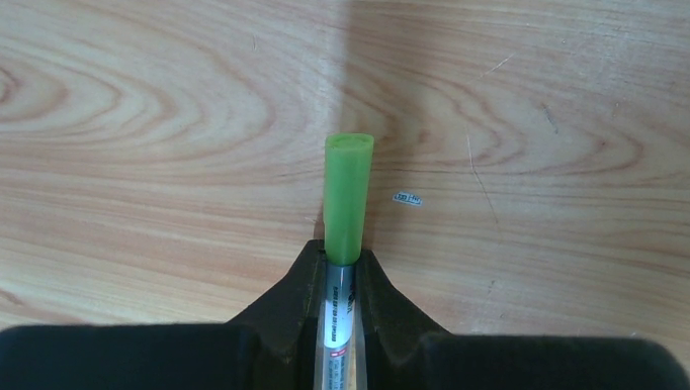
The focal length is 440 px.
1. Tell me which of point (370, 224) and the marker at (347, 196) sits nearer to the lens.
the marker at (347, 196)
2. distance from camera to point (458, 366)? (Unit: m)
roughly 0.033 metres
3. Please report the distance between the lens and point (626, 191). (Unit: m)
roughly 0.121 metres
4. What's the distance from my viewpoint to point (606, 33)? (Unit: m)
roughly 0.101 metres
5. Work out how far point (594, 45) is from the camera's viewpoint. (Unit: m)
roughly 0.102 metres
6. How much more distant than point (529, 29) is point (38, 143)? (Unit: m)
roughly 0.047 metres
